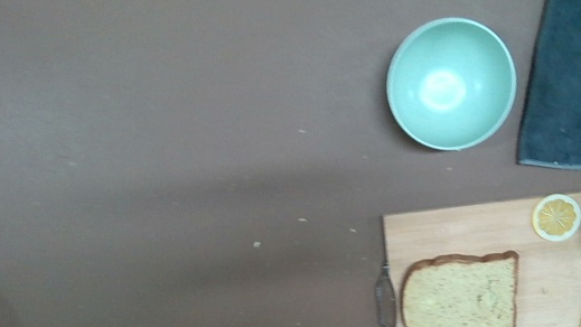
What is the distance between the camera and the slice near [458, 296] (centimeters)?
54 centimeters.
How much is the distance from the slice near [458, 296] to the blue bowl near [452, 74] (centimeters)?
27 centimeters.
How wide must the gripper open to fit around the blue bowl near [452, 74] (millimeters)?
136 millimeters.
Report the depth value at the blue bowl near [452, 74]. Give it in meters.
0.49 meters.
